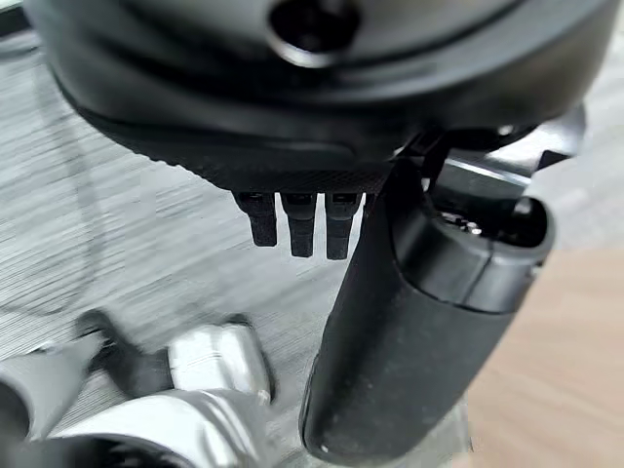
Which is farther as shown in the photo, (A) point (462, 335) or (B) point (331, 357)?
(B) point (331, 357)

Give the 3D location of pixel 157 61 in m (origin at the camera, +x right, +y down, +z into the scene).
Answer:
(-0.026, -0.028, 0.046)

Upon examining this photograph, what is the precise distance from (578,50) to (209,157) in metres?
0.07

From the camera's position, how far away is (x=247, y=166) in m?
0.07

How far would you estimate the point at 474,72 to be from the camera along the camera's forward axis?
0.04 m

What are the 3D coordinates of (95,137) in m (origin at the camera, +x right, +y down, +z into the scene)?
(-0.362, -0.168, 0.466)

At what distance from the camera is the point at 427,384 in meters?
0.07

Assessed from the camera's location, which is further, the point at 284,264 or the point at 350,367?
the point at 284,264

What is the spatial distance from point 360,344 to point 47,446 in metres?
0.14

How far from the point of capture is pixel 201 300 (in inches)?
19.65

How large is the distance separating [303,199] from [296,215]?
0.65 inches

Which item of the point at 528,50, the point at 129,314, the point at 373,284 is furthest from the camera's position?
the point at 129,314

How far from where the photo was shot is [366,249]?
0.232ft

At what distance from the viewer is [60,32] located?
4.6cm

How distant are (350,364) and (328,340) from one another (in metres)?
0.01

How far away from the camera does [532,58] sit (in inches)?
1.76

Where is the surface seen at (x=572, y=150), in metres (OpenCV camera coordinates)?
(0.048, -0.018, 0.057)

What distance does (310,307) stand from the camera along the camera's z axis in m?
0.53

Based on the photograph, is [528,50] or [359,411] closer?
[528,50]

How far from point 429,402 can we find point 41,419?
0.36 metres

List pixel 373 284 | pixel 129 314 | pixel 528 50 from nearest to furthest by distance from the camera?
pixel 528 50 → pixel 373 284 → pixel 129 314

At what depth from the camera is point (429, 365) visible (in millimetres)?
67

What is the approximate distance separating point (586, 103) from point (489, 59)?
86.1cm
